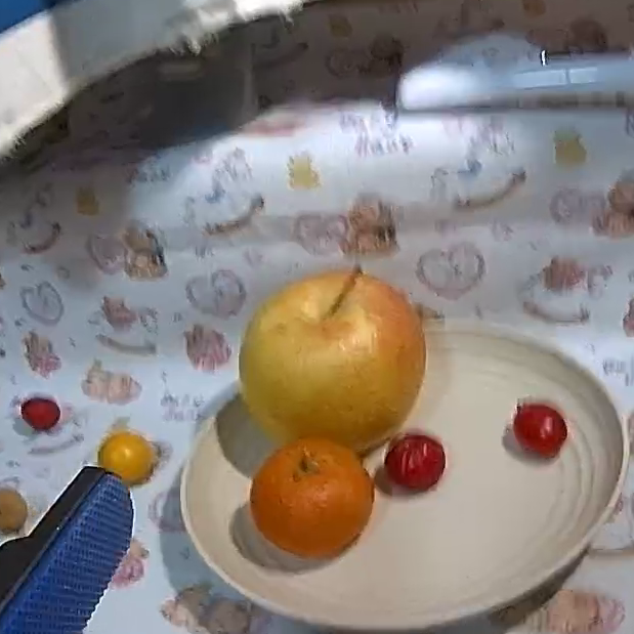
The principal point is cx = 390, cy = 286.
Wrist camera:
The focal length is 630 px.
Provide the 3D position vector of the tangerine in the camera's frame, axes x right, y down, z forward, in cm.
(-3.1, 7.8, 22.6)
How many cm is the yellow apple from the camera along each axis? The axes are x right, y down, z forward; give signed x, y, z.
(-2.4, 2.8, 25.7)
